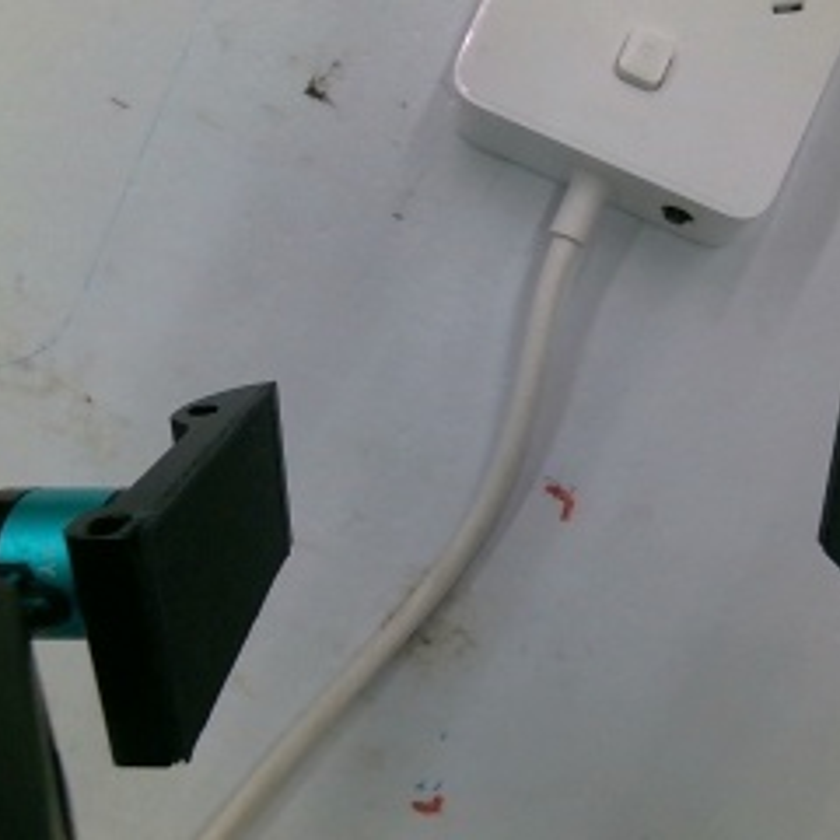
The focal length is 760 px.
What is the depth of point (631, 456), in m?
0.22
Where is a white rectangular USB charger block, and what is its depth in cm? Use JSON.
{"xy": [645, 92], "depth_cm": 18.6}
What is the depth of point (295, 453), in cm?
22.0
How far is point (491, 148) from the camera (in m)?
0.21
